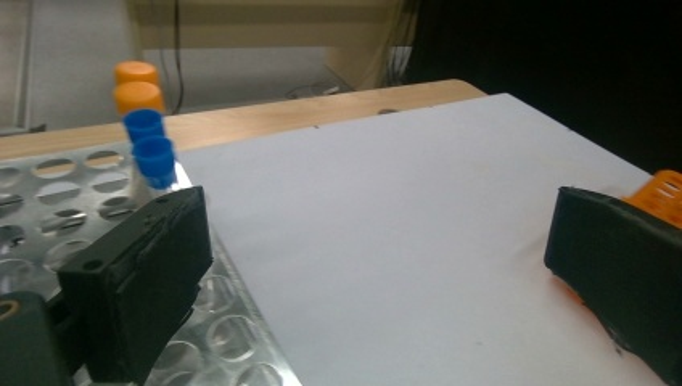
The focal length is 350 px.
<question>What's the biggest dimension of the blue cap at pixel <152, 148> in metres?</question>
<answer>0.022 m</answer>
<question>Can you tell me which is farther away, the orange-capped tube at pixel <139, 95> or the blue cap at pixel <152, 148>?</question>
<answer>the orange-capped tube</answer>
